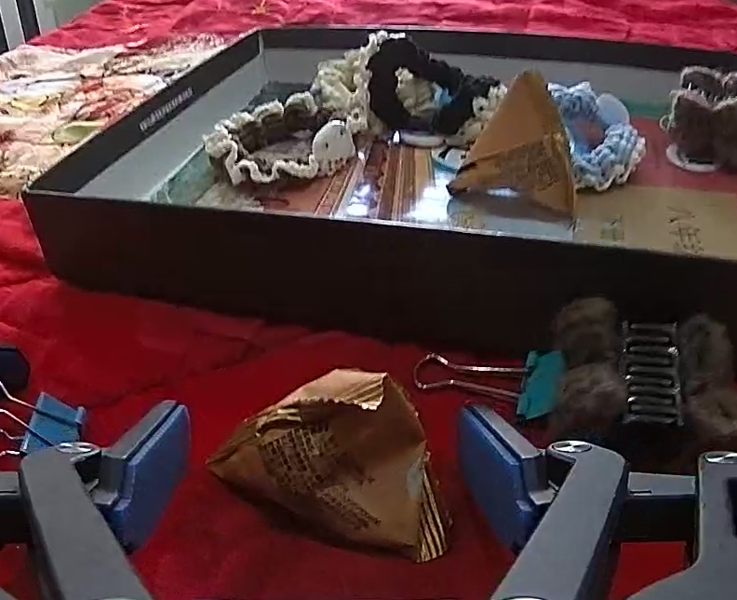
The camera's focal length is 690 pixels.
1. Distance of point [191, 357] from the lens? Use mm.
That's 217 millimetres.
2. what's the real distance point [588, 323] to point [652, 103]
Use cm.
About 22.0 centimetres apart.
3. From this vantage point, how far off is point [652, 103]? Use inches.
I'd say 13.3 inches.
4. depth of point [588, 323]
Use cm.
The depth is 17.3 centimetres.
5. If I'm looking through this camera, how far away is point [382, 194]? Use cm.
I'd say 28.3 centimetres.
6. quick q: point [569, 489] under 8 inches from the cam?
yes
